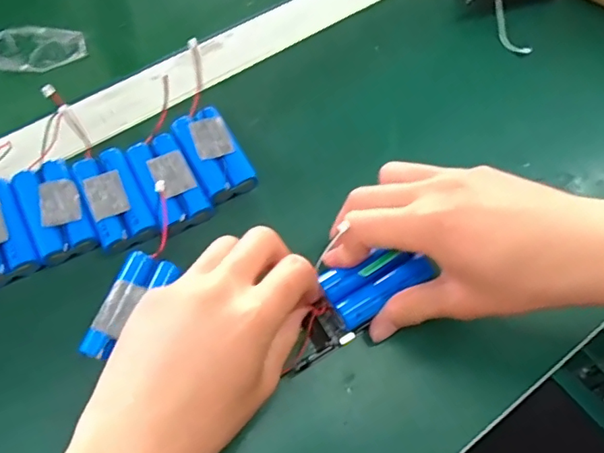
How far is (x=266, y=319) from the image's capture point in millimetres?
233

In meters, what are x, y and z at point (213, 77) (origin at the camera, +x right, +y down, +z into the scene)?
(-0.067, -0.111, 0.385)

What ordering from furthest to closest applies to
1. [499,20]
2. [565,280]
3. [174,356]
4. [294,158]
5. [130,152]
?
[499,20] → [294,158] → [130,152] → [565,280] → [174,356]

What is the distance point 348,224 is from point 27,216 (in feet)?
0.647

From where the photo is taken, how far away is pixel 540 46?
0.442m

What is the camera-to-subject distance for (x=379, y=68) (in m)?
0.421

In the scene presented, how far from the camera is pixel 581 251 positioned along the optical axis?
249 millimetres

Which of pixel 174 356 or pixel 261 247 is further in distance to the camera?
pixel 261 247

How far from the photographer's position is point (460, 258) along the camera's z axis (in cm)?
26.5

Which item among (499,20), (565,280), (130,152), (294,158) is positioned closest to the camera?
(565,280)

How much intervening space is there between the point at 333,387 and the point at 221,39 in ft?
0.921

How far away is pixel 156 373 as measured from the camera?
21.2 cm

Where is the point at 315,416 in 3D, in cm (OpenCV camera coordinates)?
(0.7, 11.3, 31.0)

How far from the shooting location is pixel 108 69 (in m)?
1.082

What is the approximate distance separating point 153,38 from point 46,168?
0.838 metres

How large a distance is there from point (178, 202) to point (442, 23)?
0.895 ft

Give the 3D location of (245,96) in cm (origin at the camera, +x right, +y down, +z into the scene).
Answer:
(-4.4, -9.9, 39.6)

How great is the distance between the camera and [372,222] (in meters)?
0.276

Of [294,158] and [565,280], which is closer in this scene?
[565,280]

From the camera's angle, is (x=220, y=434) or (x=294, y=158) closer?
(x=220, y=434)

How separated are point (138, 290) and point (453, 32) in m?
0.328

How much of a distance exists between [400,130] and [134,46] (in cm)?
84.7

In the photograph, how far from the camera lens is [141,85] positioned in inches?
15.41
